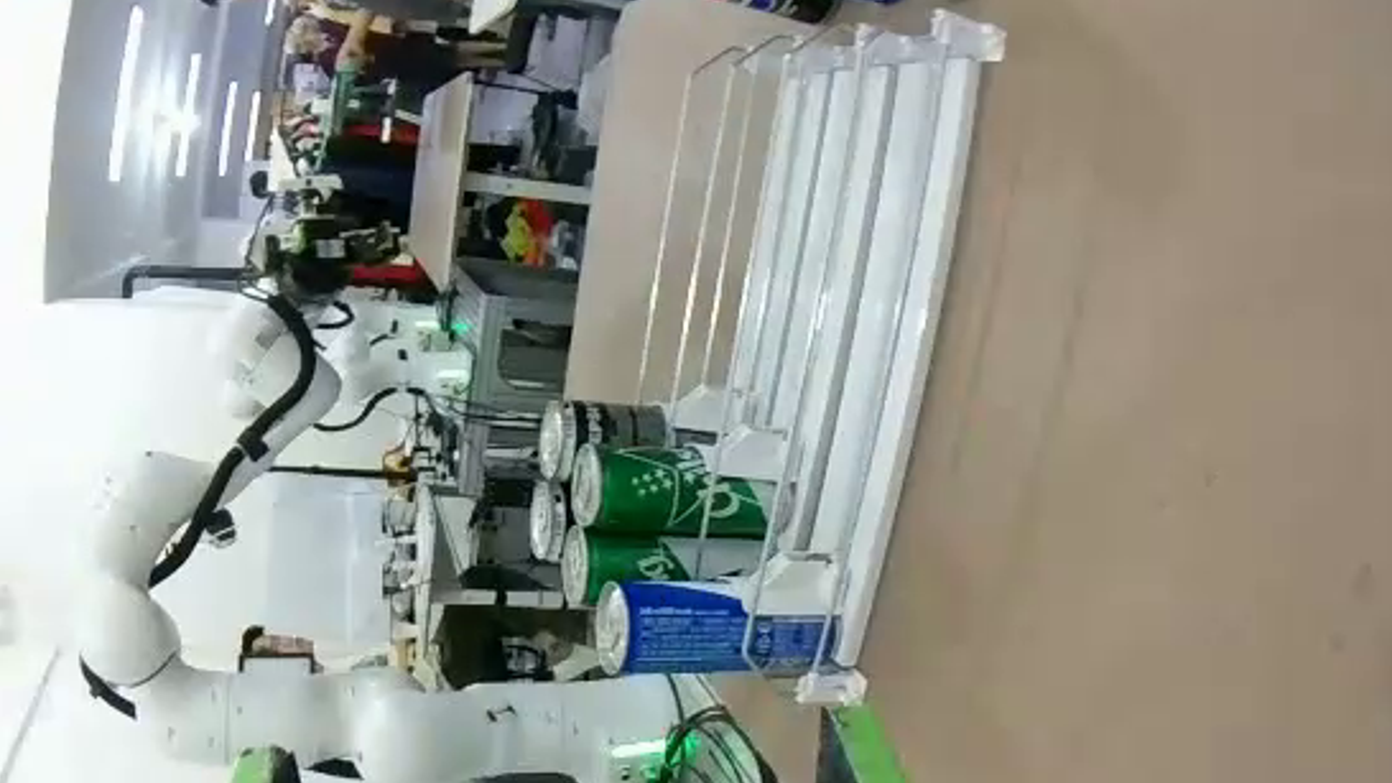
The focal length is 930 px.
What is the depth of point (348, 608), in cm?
319.1
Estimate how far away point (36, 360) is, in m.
3.59
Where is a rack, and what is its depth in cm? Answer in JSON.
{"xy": [845, 123], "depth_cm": 53.0}
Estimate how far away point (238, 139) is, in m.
6.02
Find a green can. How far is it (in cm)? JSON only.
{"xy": [625, 488], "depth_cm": 54.0}
